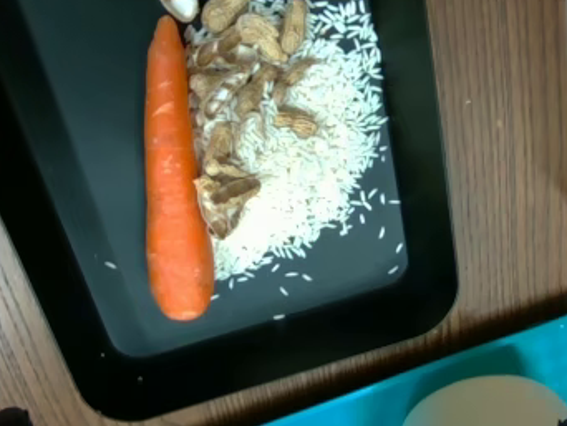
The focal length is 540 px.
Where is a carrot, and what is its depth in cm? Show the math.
Location: (178, 236)
Opposite edges: (152, 40), (187, 320)
Apparent size = √((187 − 152)² + (320 − 40)²) = 282 px
Actual size ≈ 12.5 cm
Depth = focal length × actual size / apparent size = 540 × 12.5 / 282 = 23.9 cm
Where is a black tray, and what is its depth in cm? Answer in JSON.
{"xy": [33, 17], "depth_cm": 22.6}
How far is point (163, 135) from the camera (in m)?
0.23
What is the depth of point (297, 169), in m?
0.26
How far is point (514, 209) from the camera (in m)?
0.30
